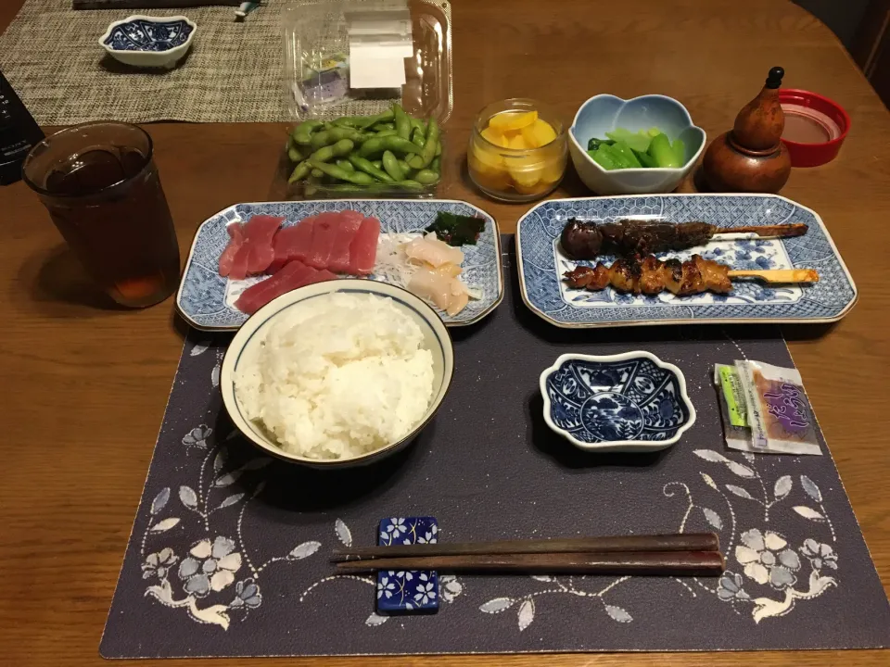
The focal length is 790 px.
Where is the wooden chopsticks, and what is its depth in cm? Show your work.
Pixel: (552, 555)
Endpoints: (332, 558), (721, 555)
Span in pixels = √((721 − 332)² + (558 − 555)²) = 389 px
Physical span ≈ 21.5 cm
Depth = focal length × physical span / span in pixels = 790 × 21.5 / 389 = 43.7 cm
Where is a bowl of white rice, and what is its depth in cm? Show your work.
Pixel: (336, 373)
Endpoints: (223, 397), (451, 347)
Span in pixels = √((451 − 223)² + (397 − 347)²) = 233 px
Physical span ≈ 13.9 cm
Depth = focal length × physical span / span in pixels = 790 × 13.9 / 233 = 47.1 cm
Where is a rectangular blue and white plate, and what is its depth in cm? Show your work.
Pixel: (686, 308)
Endpoints: (519, 258), (845, 267)
Span in pixels = √((845 − 519)² + (267 − 258)²) = 326 px
Physical span ≈ 24.2 cm
Depth = focal length × physical span / span in pixels = 790 × 24.2 / 326 = 58.6 cm
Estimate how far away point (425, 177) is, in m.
0.65
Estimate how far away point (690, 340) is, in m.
0.54
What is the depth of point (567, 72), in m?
0.79
